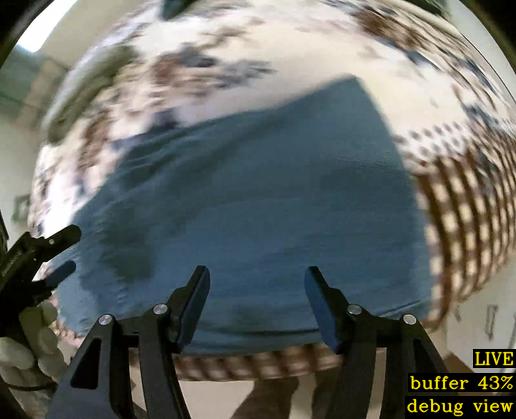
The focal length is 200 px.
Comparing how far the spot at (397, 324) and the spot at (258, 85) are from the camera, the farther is the spot at (258, 85).
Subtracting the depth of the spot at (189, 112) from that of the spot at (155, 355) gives -19.5 centimetres.
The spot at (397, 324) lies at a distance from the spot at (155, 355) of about 9.5 centimetres.
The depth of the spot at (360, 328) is 6.0 centimetres.
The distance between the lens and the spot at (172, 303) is 7.8 centimetres.
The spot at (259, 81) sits 21.8 centimetres from the camera.
